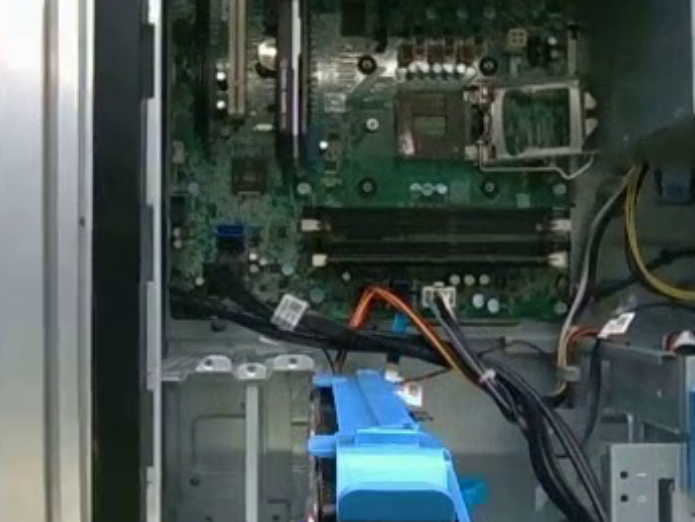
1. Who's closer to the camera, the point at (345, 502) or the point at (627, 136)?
The point at (345, 502)
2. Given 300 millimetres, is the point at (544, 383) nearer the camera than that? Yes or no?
No
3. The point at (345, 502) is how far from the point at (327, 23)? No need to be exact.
About 413 millimetres
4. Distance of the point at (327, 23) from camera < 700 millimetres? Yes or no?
Yes
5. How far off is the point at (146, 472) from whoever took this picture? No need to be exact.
About 323 millimetres
